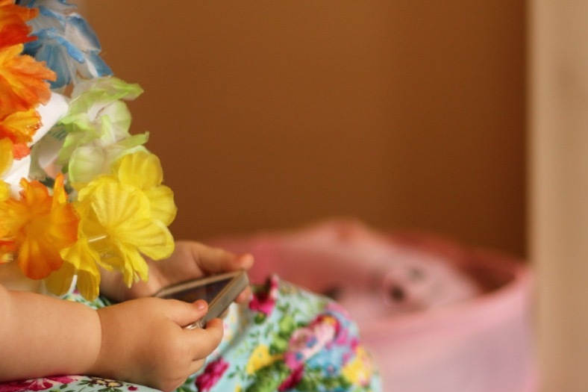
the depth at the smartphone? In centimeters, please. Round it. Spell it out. One hundred eleven centimetres.
